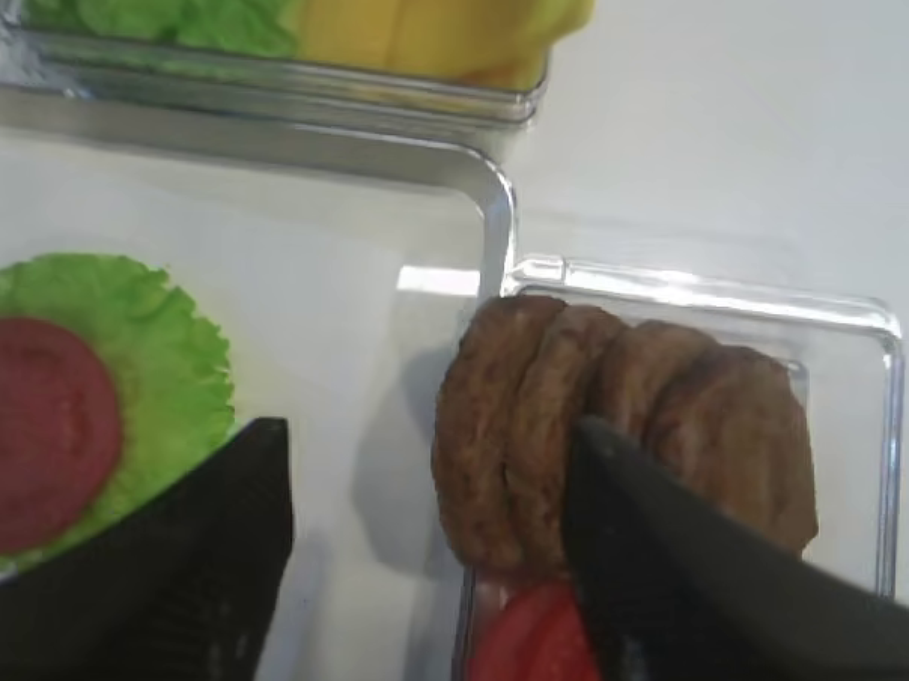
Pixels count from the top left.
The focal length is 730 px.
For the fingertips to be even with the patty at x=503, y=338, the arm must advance 0.097 m.
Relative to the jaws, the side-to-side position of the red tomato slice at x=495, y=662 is 0.021 m right.
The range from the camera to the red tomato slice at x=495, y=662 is 0.228 m.
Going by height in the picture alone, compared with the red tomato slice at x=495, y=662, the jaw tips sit higher.
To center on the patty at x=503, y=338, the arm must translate right.
